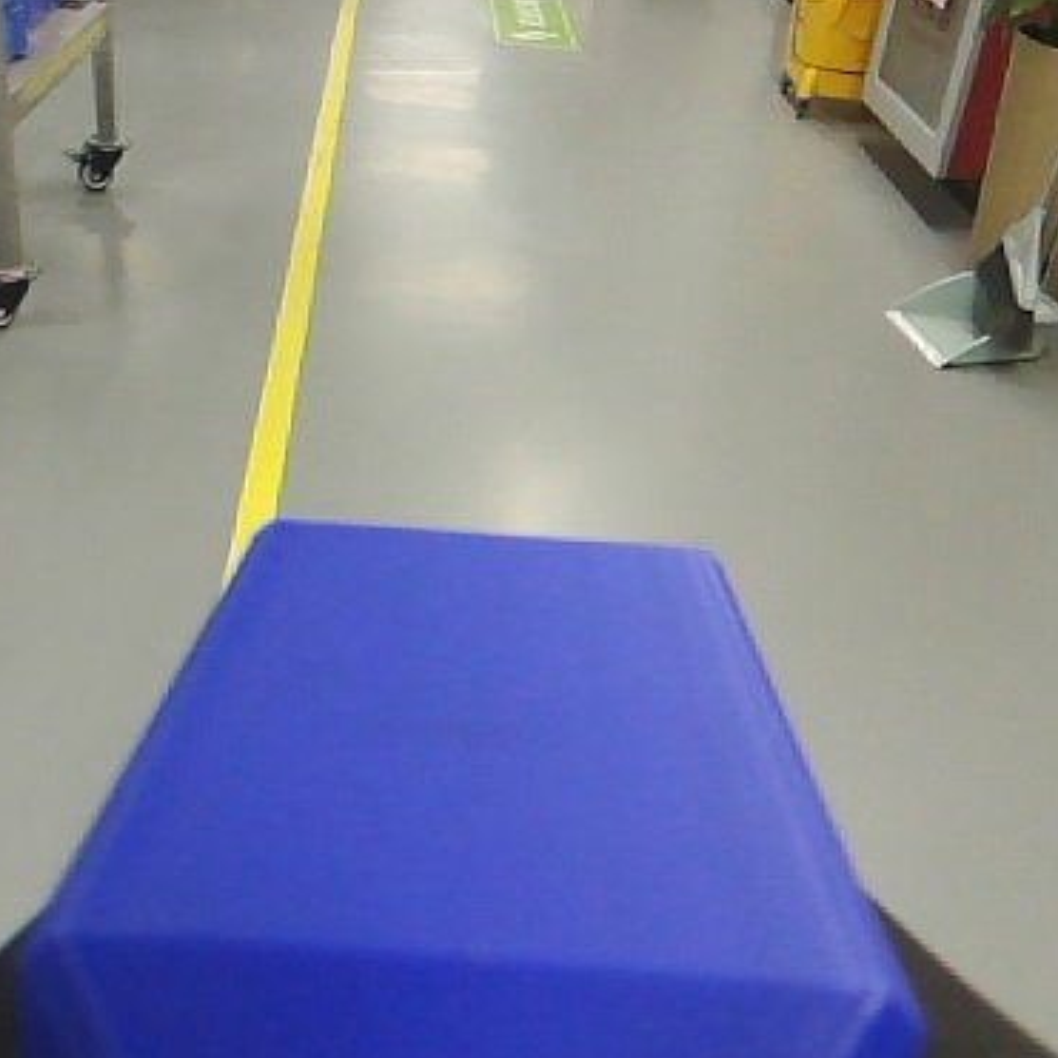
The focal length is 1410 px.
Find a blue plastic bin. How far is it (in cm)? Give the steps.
Location: (460, 979)
Edge pixels: (44, 915), (874, 915)
Span in the image = 874 - 44 = 830 px
True span ~ 4.8 cm
Distance = focal length * true span / span in the image = 1410 * 4.8 / 830 = 8.2 cm
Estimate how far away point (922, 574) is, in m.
2.10
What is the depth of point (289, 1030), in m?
0.07
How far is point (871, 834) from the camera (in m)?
1.62
